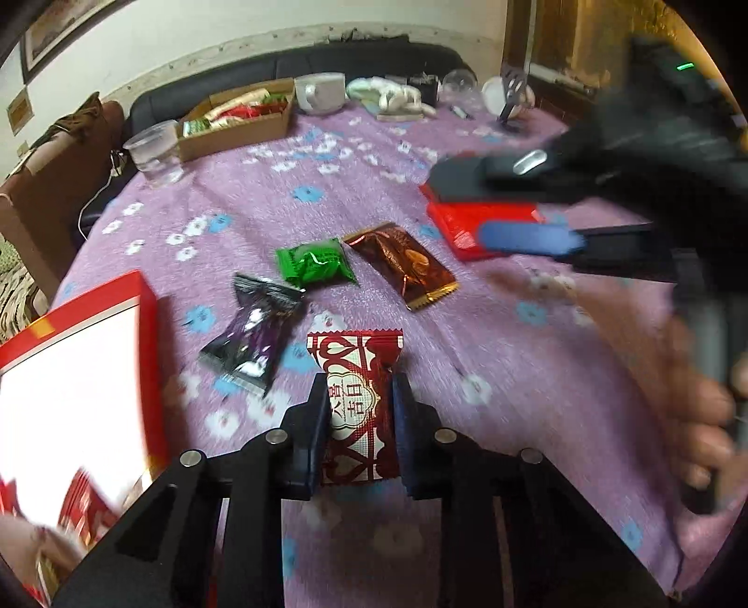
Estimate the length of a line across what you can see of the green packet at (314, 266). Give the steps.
Real size ~ 4.1 cm
Endpoints: (280, 273), (347, 260)
Apparent size = sqrt((347 - 280)**2 + (273 - 260)**2) = 68 px
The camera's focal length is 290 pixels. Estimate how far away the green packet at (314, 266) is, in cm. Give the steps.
Depth = focal length * real size / apparent size = 290 * 4.1 / 68 = 17.5 cm
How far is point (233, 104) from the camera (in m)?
0.410
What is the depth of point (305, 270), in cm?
16.5
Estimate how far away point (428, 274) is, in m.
0.171
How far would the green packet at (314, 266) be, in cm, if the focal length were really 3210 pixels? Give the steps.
Depth = focal length * real size / apparent size = 3210 * 4.1 / 68 = 193.5 cm
